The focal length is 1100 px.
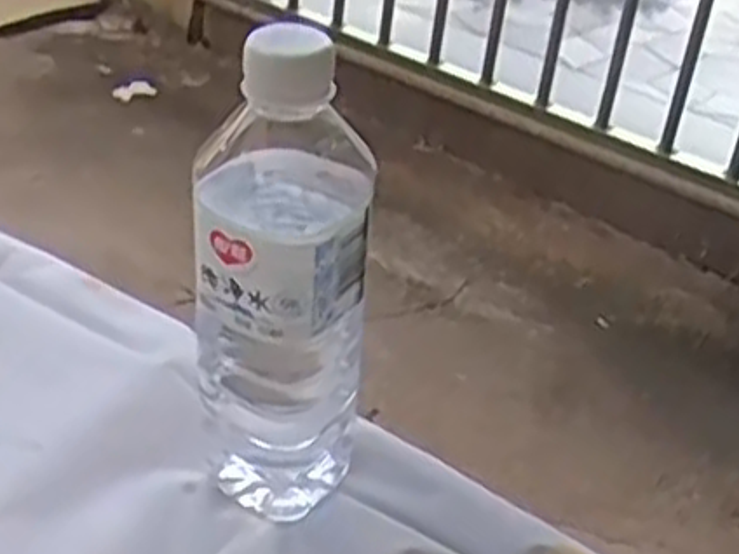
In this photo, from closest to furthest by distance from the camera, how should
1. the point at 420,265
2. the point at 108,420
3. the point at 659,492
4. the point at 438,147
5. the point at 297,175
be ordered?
the point at 297,175
the point at 108,420
the point at 659,492
the point at 420,265
the point at 438,147

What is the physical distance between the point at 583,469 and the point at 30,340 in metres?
0.90

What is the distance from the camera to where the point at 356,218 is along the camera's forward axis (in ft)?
1.38

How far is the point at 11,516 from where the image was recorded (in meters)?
0.46

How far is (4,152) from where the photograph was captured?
1869mm

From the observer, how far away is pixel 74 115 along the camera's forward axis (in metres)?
2.01

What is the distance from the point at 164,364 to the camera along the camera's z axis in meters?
0.54

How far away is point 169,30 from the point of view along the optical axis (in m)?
2.37

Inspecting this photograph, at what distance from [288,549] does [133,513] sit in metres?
0.07

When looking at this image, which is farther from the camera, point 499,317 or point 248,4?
point 248,4

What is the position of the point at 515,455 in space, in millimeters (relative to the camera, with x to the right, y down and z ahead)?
(178, 219, 1340)

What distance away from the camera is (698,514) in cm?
130.9

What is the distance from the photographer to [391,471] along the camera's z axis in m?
0.50

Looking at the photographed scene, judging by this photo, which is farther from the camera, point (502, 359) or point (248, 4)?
point (248, 4)

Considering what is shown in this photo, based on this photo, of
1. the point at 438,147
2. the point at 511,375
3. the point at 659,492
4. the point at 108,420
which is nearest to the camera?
the point at 108,420

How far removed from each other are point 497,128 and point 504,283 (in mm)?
375

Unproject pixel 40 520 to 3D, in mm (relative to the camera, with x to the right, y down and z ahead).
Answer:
(-135, 100, 454)

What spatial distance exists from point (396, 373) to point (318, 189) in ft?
3.35

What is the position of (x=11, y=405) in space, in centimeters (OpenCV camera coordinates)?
(-16.6, 5.9, 51.2)

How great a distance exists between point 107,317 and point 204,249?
0.578 feet

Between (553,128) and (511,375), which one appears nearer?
(511,375)

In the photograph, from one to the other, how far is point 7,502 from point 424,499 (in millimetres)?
177

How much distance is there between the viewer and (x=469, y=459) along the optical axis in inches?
53.07
